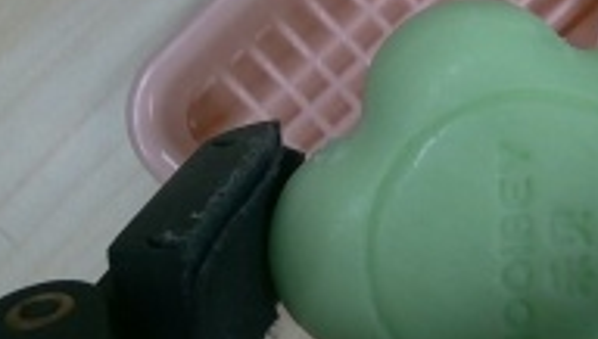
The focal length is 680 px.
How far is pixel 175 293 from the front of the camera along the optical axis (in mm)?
72

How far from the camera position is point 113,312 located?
74mm

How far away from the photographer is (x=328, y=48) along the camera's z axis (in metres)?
0.181

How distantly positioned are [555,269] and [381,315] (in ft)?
0.069

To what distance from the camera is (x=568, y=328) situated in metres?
0.076

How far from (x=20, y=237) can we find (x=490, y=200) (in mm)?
170

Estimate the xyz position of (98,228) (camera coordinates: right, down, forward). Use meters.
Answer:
(-0.055, 0.016, 0.209)

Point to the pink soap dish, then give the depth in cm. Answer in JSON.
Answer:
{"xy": [297, 32], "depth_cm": 18.1}

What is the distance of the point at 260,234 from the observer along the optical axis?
87 mm

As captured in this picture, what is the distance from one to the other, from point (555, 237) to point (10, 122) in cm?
17.9

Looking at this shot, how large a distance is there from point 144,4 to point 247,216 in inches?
5.50

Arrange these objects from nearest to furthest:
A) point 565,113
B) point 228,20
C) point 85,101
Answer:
1. point 565,113
2. point 228,20
3. point 85,101

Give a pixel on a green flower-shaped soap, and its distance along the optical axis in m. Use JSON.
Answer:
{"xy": [515, 250], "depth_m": 0.076}

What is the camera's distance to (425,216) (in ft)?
0.254

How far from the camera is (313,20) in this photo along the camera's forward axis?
181mm

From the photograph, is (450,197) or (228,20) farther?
(228,20)

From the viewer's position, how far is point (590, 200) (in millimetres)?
73

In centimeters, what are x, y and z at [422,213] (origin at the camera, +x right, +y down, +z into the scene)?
(1.4, 0.5, 7.7)

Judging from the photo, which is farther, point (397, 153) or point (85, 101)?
point (85, 101)
